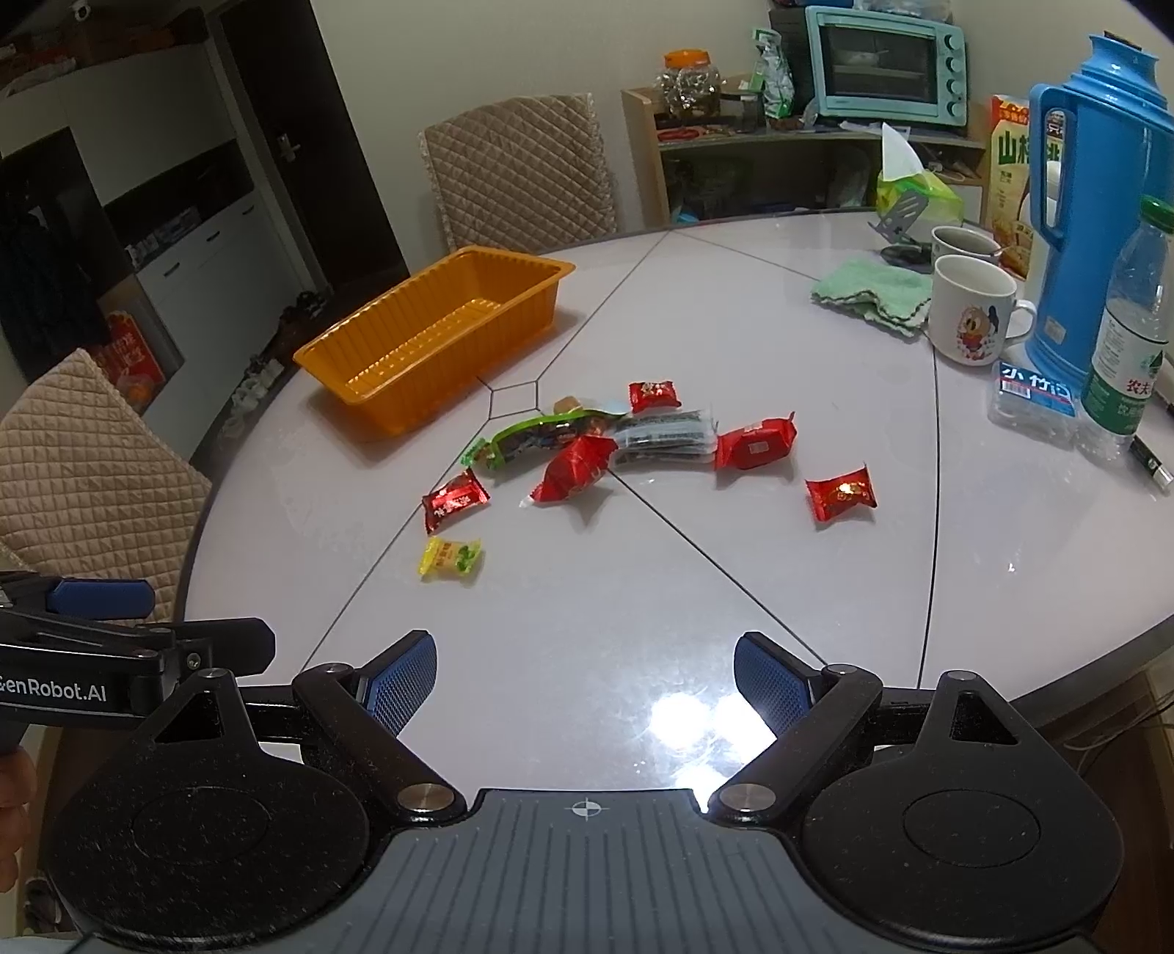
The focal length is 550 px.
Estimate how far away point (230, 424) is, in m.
2.103
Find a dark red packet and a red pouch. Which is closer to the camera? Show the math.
Dark red packet: pixel (453, 500), depth ~ 41.5 cm
Red pouch: pixel (574, 470), depth ~ 36.5 cm
Depths: 36.5 < 41.5
Closer to the camera: red pouch
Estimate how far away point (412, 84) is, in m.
1.113
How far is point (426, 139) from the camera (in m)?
1.075
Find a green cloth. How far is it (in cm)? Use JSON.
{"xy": [869, 290], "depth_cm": 47.0}
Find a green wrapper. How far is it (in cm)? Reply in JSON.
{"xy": [539, 436], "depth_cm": 42.5}
